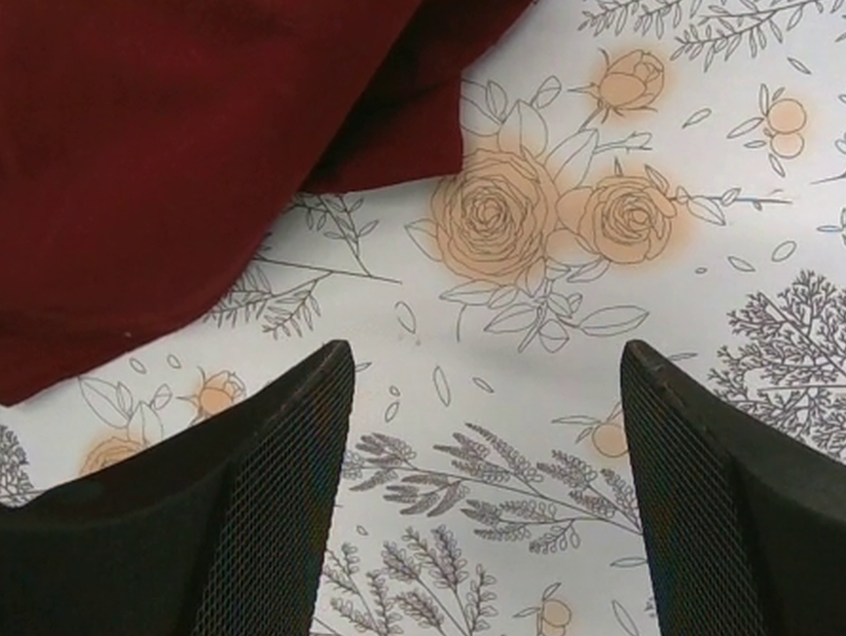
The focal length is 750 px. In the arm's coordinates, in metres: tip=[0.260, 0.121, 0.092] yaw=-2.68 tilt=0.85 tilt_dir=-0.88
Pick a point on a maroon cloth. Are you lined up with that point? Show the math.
Maroon cloth: at (173, 14)
Where the gripper would land if lowered straight down: (556, 311)
Error right in the picture ~ -0.083 m
Error up in the picture ~ 0.077 m
Picture right, in the arm's axes = (cos(yaw), sin(yaw)) = (cos(-2.68), sin(-2.68)) = (-0.895, -0.445)
Picture up, in the arm's axes = (-sin(yaw), cos(yaw)) = (0.445, -0.895)
Move = error right * picture right + error up * picture up = -0.083 * (-0.895, -0.445) + 0.077 * (0.445, -0.895) = (0.109, -0.032) m
New position = tip + move = (0.260, 0.121) + (0.109, -0.032) = (0.369, 0.089) m
Distance to move = sqrt(0.109**2 + (-0.032)**2) = 0.114 m
Lined up (within 0.02 m)? 0.114 >= 0.02, so no
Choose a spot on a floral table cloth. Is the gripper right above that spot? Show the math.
Floral table cloth: at (784, 128)
Where the gripper would land if lowered straight down: (556, 311)
Error right in the picture ~ 0.064 m
Error up in the picture ~ 0.053 m
Picture right, in the arm's axes = (cos(yaw), sin(yaw)) = (cos(-2.68), sin(-2.68)) = (-0.895, -0.445)
Picture up, in the arm's axes = (-sin(yaw), cos(yaw)) = (0.445, -0.895)
Move = error right * picture right + error up * picture up = 0.064 * (-0.895, -0.445) + 0.053 * (0.445, -0.895) = (-0.034, -0.076) m
New position = tip + move = (0.260, 0.121) + (-0.034, -0.076) = (0.226, 0.045) m
Distance to move = sqrt((-0.034)**2 + (-0.076)**2) = 0.083 m
Lined up (within 0.02 m)? 0.083 >= 0.02, so no
